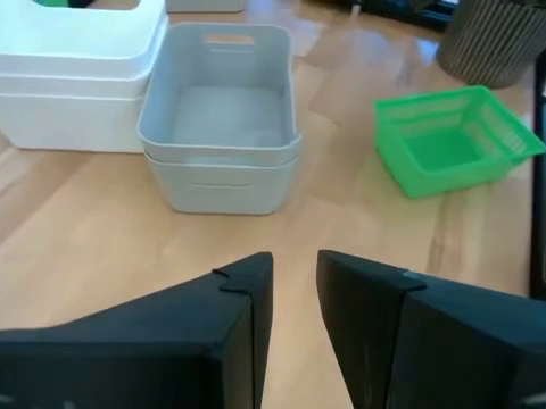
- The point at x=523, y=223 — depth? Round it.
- 45 centimetres
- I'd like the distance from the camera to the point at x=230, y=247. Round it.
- 38 centimetres
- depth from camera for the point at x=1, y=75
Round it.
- 35 centimetres
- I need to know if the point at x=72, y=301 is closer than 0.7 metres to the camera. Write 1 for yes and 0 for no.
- 1
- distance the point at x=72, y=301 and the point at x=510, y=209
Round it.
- 50 centimetres
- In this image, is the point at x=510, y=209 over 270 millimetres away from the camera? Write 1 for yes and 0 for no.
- 1
